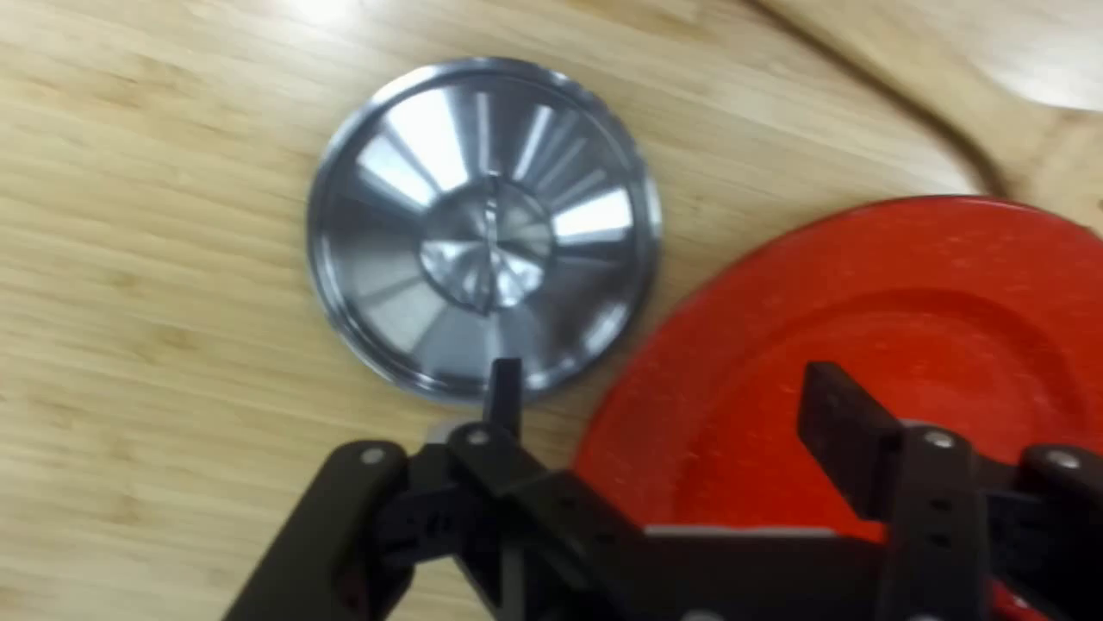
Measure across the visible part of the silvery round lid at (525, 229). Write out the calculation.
Real size ~ 12.0 cm
Edges: (308, 229), (658, 229)
Apparent size = 658 - 308 = 350 px
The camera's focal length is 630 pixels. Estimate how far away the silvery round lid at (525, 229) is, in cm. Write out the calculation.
Depth = focal length * real size / apparent size = 630 * 12.0 / 350 = 21.6 cm
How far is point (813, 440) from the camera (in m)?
0.159
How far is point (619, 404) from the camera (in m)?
0.220
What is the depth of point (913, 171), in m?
0.228
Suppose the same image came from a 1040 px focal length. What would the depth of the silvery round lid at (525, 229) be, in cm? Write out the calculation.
Depth = focal length * real size / apparent size = 1040 * 12.0 / 350 = 35.7 cm
